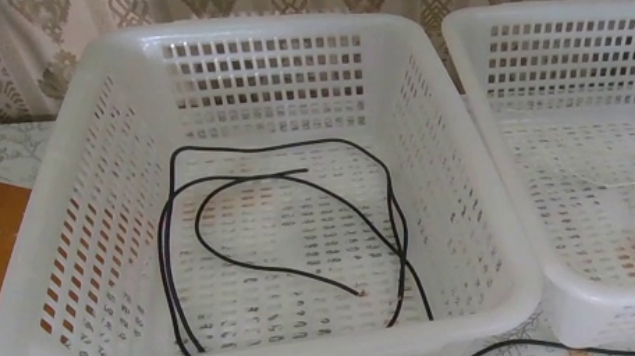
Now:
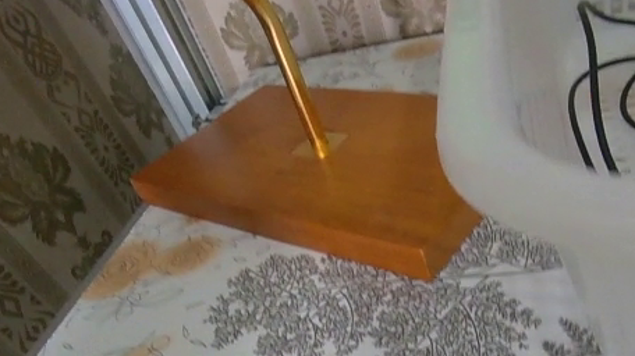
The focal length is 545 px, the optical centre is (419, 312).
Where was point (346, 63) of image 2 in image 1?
[9, 138]
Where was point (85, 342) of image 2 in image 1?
out of view
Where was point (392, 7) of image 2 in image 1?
[51, 91]
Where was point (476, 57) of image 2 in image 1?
[17, 295]
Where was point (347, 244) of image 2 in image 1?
out of view
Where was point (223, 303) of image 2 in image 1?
out of view
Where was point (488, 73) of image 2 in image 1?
[21, 305]
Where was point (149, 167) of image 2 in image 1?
out of view
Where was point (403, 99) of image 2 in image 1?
hidden
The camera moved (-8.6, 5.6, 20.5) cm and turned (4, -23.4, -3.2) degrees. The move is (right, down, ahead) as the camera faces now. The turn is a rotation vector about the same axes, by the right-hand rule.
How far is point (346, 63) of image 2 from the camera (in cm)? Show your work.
Same point in image 1: (9, 138)
Lens distortion: small
Corrected for the turn = (9, 138) rotated by (-4, 23.4, 3.2) degrees = (298, 193)
Parallax in y = 193 - 63 = 130 px
Pixels from centre = 193 - 312 = -119 px
Depth = (focal length * move down - pixels from centre * move ahead) / parallax = (545 * 5.6 - (-119) * 20.5) / 130 = (3052 - (-2439.5)) / 130 = 5491.5 / 130 = 42.2 cm
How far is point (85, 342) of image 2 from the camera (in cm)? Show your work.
Same point in image 1: out of view, so can't triangulate
Depth by eye: about 24.7 cm
